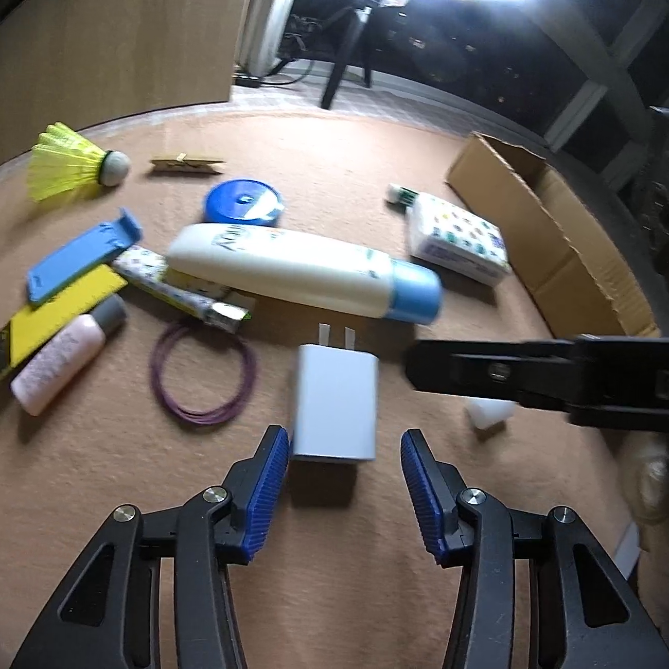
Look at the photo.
With the photo rotated by one half turn, is the blue cap at pixel [418, 291] to the left or right of the blue round lid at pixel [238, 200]? -> left
Which way would a fan aimed from the blue cap at pixel [418, 291] at the blue round lid push the air, left or right as seen by the camera? -> left
